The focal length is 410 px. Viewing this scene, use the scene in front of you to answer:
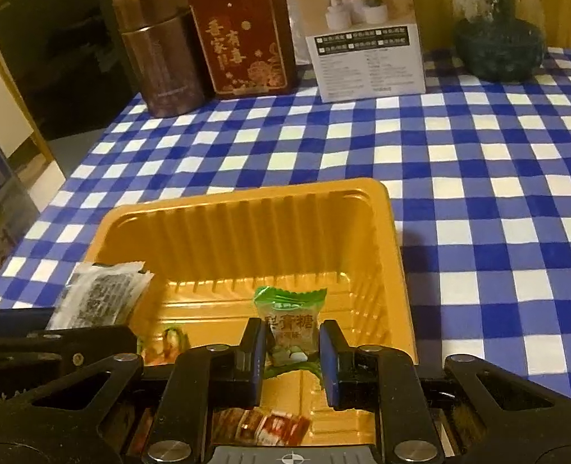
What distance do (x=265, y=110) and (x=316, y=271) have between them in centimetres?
28.5

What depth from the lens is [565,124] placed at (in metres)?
0.38

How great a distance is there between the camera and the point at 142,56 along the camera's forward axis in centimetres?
51.6

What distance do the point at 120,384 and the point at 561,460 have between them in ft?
0.27

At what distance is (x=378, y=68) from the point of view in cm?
46.5

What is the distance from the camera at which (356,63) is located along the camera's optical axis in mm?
466

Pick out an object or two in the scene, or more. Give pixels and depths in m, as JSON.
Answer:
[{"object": "small green-topped candy packet", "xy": [291, 318], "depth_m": 0.143}]

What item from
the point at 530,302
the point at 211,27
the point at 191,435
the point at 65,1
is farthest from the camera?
the point at 65,1

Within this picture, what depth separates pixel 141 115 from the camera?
0.60m

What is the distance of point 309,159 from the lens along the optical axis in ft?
1.40

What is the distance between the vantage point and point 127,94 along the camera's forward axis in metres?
0.77

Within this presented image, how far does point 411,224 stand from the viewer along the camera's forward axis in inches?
12.88

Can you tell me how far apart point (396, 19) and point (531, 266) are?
1.004 feet

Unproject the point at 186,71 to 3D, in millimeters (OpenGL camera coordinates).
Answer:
(-136, 221, -538)

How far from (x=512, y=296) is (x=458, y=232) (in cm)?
7.2

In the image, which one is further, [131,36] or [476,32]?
[131,36]

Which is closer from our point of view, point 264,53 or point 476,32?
point 476,32

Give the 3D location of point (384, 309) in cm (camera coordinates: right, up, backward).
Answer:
(5.1, -4.0, -21.0)
